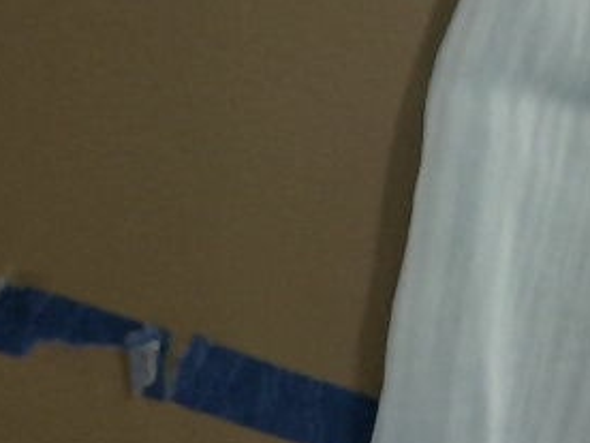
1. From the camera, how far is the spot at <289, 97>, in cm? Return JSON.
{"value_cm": 14.5}
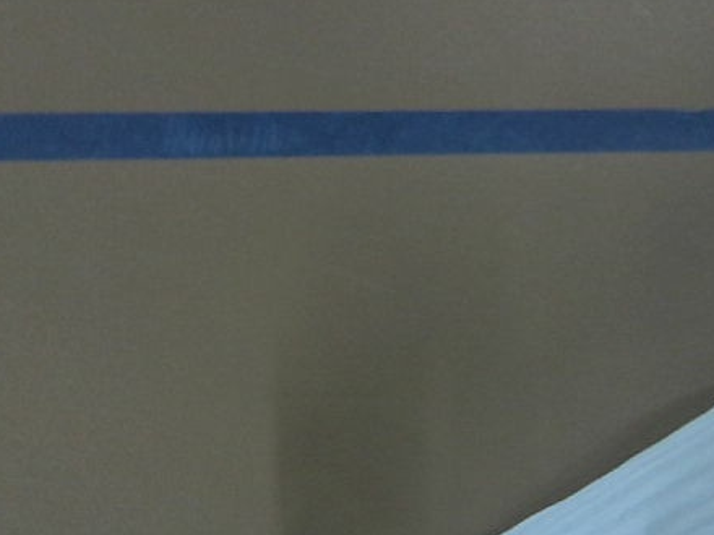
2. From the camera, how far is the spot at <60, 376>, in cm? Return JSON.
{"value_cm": 16.0}
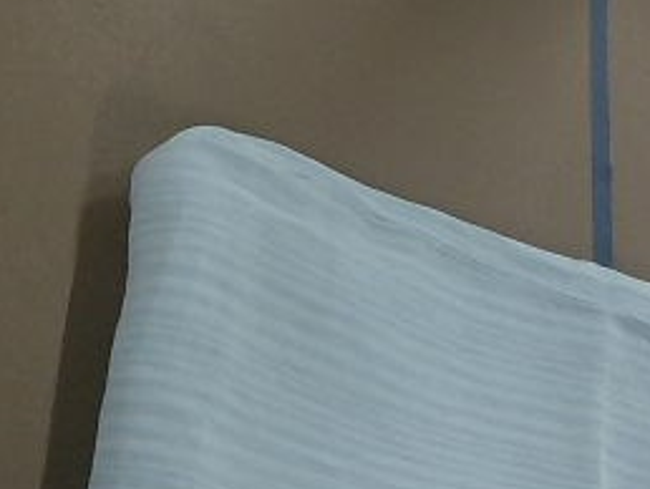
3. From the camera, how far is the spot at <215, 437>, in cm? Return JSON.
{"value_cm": 30.9}
